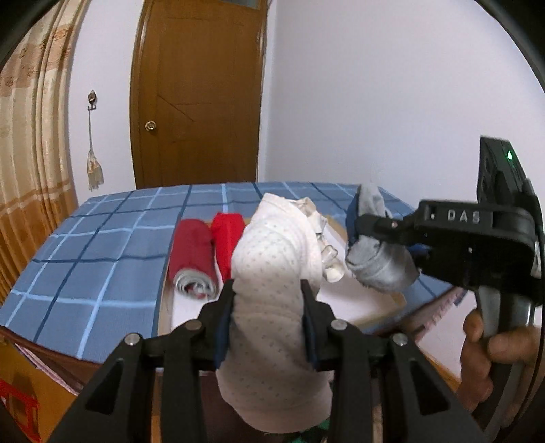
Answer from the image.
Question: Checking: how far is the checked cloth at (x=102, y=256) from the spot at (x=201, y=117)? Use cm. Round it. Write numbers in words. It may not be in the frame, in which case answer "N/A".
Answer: one hundred seventeen centimetres

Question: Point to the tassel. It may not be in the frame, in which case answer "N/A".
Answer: (x=94, y=170)

